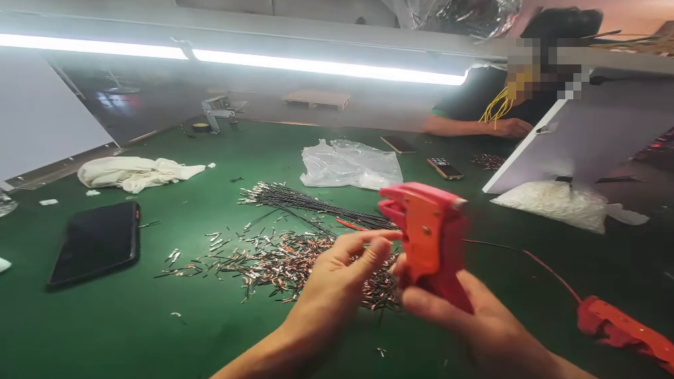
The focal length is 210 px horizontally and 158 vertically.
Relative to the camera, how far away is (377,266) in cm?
17.7

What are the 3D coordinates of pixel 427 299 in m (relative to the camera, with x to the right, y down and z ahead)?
(0.059, 0.095, 0.138)

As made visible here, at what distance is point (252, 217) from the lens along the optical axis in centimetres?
41.2

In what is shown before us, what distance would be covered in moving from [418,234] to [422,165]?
1.766 feet

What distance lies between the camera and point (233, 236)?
1.229ft

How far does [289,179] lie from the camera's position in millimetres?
526

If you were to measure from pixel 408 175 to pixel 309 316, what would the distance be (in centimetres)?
48.3

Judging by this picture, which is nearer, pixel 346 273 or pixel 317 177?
pixel 346 273

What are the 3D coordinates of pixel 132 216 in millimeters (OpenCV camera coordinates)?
(-336, 58, 390)

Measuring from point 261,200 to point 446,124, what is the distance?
73.7 cm

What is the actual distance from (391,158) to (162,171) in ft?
1.810

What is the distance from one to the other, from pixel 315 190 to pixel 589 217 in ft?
1.831

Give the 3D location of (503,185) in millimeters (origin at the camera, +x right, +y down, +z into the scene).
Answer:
(402, -12, 475)

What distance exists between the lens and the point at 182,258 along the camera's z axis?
1.115 ft

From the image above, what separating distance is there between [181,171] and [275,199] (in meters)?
0.252

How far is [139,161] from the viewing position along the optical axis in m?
0.480

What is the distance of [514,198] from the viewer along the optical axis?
0.431 m

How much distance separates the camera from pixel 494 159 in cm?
65.8

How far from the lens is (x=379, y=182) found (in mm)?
487
